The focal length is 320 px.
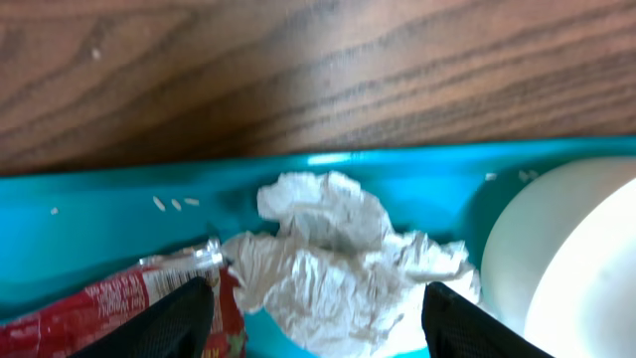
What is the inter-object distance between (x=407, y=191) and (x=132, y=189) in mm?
118

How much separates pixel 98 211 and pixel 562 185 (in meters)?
0.19

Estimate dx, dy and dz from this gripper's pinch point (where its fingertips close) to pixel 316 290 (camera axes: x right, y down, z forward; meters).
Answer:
(0.000, 0.007, 0.023)

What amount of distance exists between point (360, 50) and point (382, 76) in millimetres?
14

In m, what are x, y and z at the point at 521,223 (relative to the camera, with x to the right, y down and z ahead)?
(0.084, 0.018, 0.133)

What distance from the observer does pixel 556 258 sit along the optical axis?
0.11 meters

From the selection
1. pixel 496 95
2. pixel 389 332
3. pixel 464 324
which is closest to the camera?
pixel 464 324

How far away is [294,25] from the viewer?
0.13m

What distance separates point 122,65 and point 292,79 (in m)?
0.07

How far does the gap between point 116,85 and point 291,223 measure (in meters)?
0.09

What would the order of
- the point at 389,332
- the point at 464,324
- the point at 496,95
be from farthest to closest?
1. the point at 496,95
2. the point at 389,332
3. the point at 464,324

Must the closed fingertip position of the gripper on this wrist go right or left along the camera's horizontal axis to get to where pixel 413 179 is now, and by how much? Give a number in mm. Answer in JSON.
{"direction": "right", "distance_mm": 44}

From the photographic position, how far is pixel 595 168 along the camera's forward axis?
0.410 ft

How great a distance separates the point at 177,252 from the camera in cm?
14.3

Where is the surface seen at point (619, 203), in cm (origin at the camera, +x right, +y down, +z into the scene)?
(10.0, 0.8, 10.6)

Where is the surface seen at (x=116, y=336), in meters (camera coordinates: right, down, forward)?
(-0.038, 0.029, 0.060)

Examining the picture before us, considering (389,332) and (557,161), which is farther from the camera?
(557,161)

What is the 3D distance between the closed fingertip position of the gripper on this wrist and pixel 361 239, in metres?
0.04

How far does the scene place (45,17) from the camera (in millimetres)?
119

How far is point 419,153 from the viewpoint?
0.428 feet

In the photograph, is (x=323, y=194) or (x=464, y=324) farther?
(x=323, y=194)

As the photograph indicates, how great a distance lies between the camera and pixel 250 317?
0.16 m

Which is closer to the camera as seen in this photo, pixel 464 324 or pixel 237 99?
pixel 464 324

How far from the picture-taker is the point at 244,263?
0.417 ft

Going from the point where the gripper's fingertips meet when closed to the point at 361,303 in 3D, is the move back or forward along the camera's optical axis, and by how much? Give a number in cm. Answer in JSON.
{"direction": "forward", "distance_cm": 2.5}

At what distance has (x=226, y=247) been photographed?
0.14 meters

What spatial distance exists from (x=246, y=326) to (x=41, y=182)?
10.7 centimetres
